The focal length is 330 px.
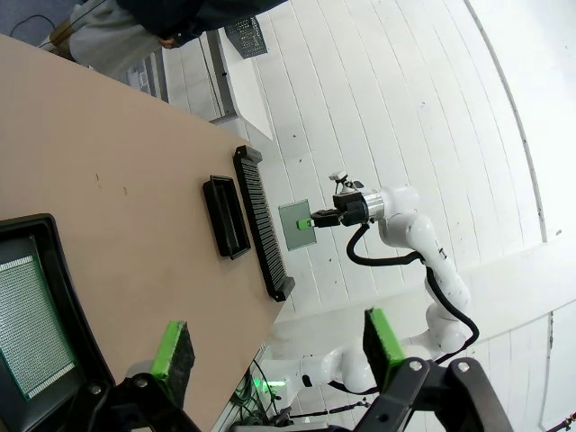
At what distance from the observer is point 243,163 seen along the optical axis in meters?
0.940

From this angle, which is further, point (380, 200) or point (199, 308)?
point (380, 200)

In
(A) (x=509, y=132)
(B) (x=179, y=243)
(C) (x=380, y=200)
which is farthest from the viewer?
(A) (x=509, y=132)

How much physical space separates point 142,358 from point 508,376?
2.704 m

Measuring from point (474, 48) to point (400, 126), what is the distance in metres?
0.883

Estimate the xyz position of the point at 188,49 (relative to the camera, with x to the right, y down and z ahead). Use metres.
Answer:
(-0.767, -1.332, 2.207)

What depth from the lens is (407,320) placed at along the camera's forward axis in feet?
6.562

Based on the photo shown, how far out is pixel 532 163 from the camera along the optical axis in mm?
1815

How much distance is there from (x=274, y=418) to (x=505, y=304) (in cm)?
183.3

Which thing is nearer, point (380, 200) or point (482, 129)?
point (380, 200)

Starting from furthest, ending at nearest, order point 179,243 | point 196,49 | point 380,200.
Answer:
point 196,49
point 380,200
point 179,243

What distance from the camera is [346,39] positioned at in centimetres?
201.3

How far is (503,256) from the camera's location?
75.32 inches

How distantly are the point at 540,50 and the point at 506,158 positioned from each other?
1.038 meters

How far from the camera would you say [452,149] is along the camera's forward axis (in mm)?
1942

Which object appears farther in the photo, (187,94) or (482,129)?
(187,94)

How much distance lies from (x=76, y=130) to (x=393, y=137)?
1.981 meters

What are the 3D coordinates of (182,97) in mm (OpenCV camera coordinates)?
(-790, -924, 2243)

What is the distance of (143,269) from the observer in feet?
1.396

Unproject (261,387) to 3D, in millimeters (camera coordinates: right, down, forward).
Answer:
(-88, 566, 1008)

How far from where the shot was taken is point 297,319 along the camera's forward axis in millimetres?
2140

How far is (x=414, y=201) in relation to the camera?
856 mm

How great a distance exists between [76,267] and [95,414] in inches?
11.29
